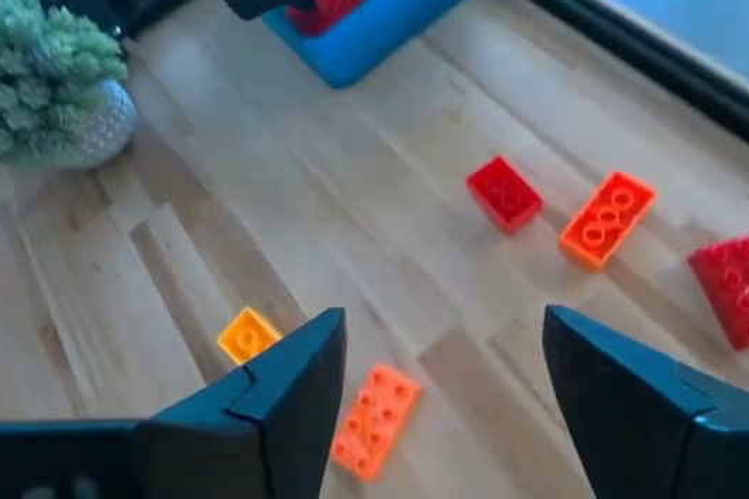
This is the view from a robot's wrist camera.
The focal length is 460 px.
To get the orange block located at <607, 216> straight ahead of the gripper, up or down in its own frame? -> Down.
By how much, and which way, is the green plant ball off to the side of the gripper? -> Left: 28.7 centimeters.
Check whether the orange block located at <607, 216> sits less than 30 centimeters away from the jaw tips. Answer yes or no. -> Yes.
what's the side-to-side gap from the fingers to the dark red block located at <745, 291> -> Right: 19.1 centimeters.
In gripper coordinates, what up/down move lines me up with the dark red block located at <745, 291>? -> Down: 6.3 centimeters.
